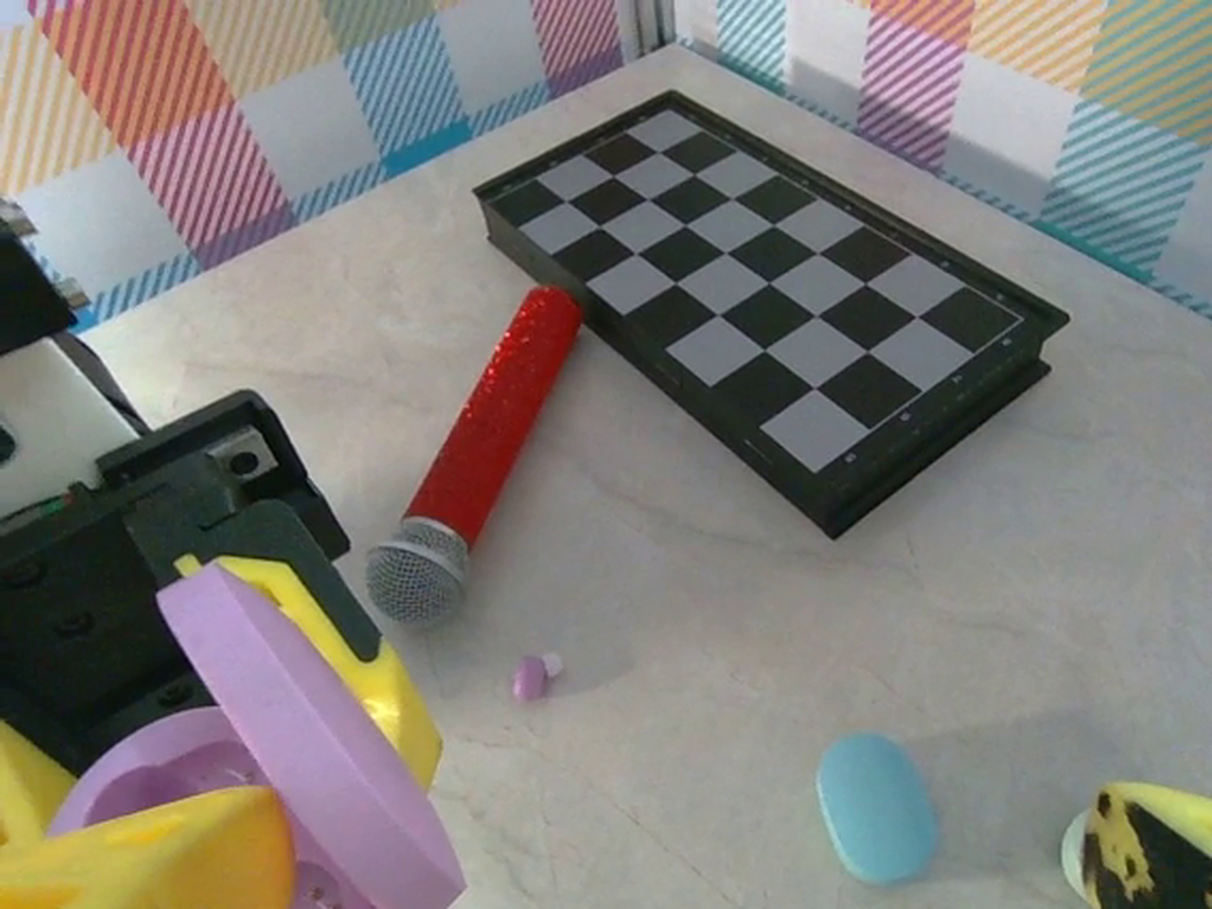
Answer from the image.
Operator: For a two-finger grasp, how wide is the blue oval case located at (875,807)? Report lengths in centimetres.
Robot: about 4cm
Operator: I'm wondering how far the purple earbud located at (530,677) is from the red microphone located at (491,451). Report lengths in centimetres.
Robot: about 13cm
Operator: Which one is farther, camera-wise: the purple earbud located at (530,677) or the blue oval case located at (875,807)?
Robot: the purple earbud
